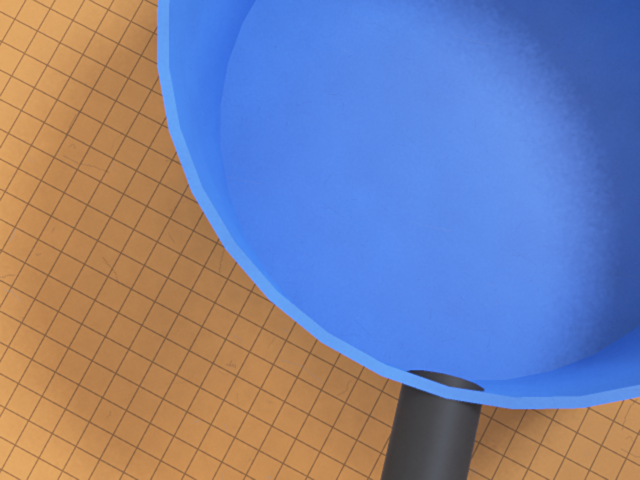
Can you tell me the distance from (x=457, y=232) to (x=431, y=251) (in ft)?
0.039

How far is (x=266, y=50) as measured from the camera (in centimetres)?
39.9

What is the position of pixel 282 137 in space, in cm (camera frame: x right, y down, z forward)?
(-1.4, -3.8, 39.6)

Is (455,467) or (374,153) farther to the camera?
(374,153)

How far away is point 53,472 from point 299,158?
0.144 m

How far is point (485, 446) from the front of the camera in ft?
1.266

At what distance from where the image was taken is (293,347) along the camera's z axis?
39.1cm

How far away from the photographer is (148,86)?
1.320 feet

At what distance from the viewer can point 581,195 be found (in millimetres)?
392

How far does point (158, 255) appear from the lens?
15.54 inches

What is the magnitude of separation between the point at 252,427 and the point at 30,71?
0.156 m

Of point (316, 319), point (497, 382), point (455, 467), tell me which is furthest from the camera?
point (316, 319)

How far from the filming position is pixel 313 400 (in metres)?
0.388

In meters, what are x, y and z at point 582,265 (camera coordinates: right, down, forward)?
(0.095, 0.009, 0.389)

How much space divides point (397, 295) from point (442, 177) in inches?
1.82

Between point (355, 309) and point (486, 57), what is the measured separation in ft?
0.346

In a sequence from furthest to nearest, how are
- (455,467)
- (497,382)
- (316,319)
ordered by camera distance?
(316,319) → (497,382) → (455,467)

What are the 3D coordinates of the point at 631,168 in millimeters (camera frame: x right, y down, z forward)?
(114, -26, 394)

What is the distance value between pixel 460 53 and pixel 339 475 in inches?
6.32

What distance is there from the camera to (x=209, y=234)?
39.6cm

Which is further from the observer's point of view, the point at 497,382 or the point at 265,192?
the point at 265,192

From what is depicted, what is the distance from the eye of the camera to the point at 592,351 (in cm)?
38.6

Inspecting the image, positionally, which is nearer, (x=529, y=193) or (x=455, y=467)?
(x=455, y=467)
